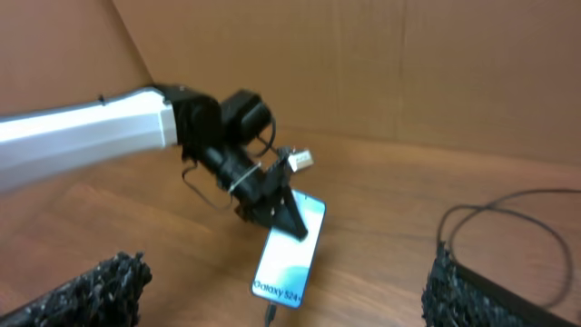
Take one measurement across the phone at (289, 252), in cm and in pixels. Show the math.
Actual size ≈ 15.8 cm
Edge pixels: (273, 302), (309, 196)
Size in the image = √((309 − 273)² + (302 − 196)²) = 112 px
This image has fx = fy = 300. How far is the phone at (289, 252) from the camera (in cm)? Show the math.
Depth = focal length × actual size / size in the image = 300 × 15.8 / 112 = 42.3 cm
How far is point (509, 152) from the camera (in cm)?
63.9
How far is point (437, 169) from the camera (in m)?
0.645
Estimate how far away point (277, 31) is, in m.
0.706
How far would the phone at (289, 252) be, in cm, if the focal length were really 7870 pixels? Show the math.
Depth = focal length × actual size / size in the image = 7870 × 15.8 / 112 = 1110.2 cm
